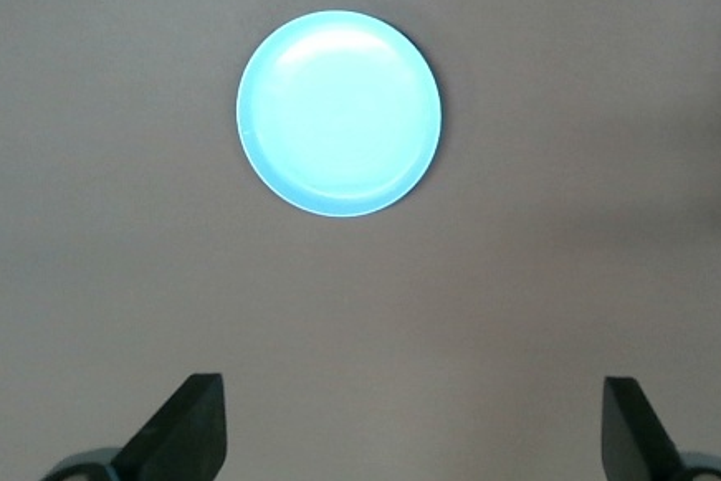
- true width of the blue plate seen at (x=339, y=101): 0.19 meters
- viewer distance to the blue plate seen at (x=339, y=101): 0.59 meters
